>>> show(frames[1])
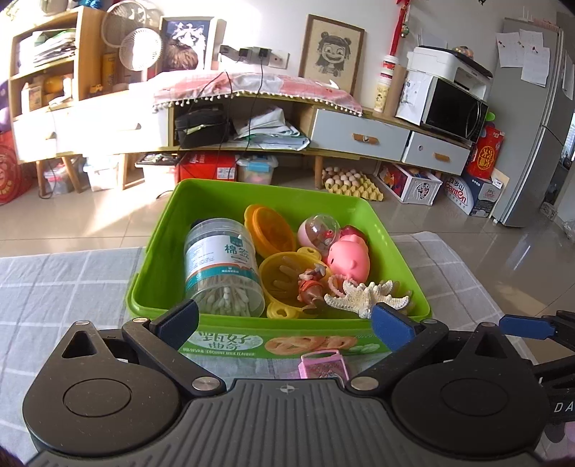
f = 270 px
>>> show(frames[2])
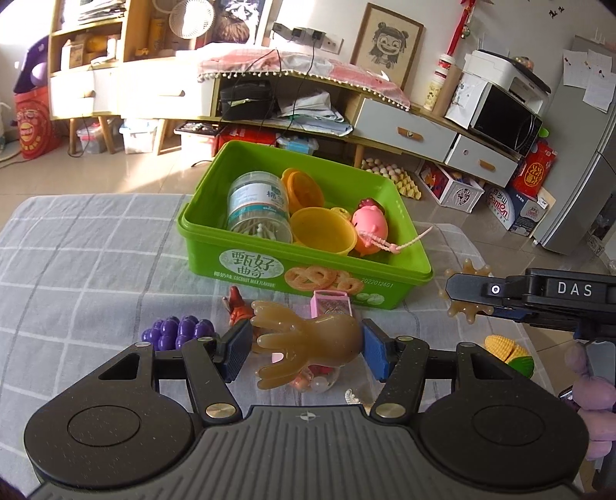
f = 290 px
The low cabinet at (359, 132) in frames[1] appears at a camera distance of 104.0 cm.
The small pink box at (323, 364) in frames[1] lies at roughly 20.8 cm from the camera.
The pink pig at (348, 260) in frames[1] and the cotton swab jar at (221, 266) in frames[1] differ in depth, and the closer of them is the cotton swab jar.
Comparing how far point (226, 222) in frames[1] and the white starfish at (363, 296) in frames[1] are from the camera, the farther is point (226, 222) in frames[1].
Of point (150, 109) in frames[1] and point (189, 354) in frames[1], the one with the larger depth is point (150, 109) in frames[1].
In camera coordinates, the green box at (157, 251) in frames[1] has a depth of 22.5 cm.
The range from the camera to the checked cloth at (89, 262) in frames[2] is 24.9 cm.
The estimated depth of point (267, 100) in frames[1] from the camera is 103.3 cm.
